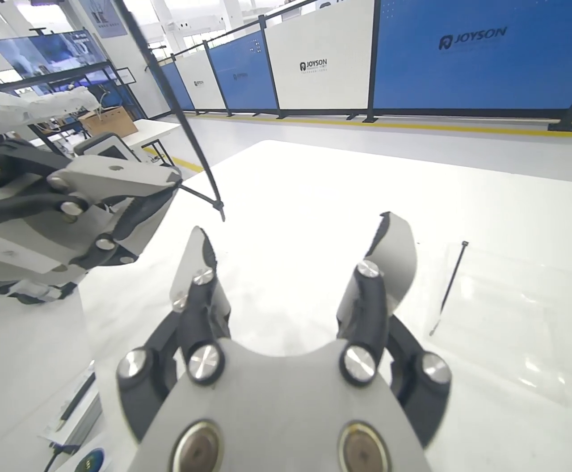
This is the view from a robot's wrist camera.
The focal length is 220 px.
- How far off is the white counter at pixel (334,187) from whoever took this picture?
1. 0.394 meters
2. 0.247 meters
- 1. 0.394 meters
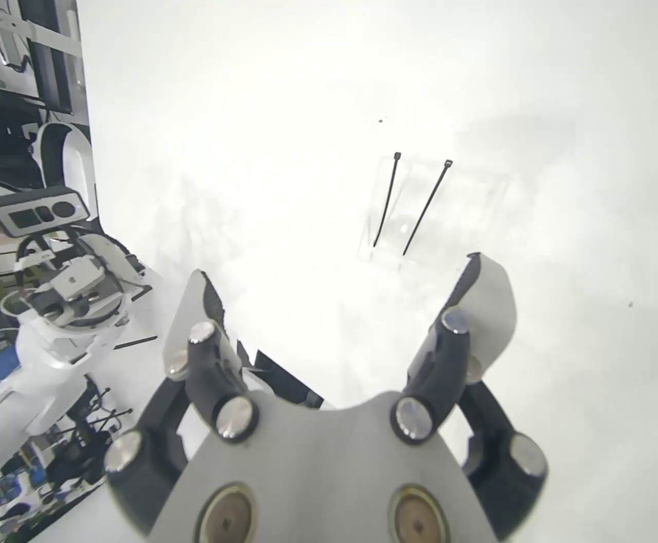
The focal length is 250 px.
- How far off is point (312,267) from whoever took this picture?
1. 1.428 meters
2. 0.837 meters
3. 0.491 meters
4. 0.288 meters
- 4. 0.288 meters
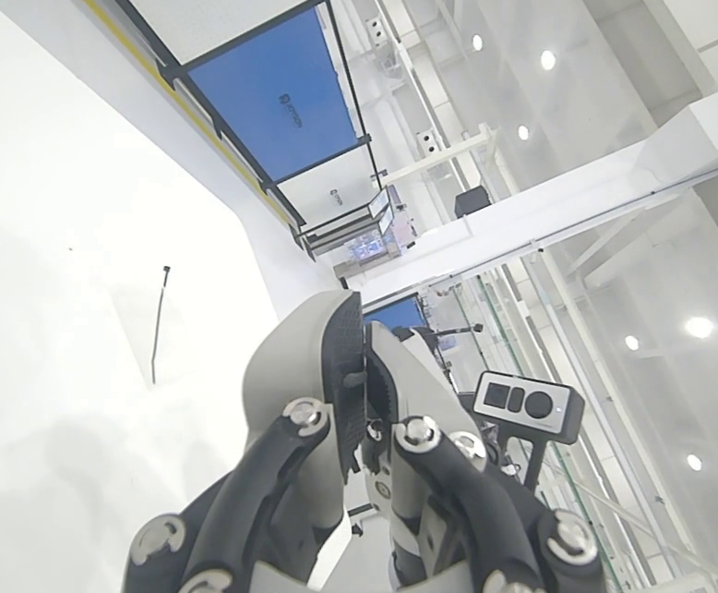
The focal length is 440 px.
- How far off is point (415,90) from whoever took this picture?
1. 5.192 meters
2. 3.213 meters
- 1. 5.192 meters
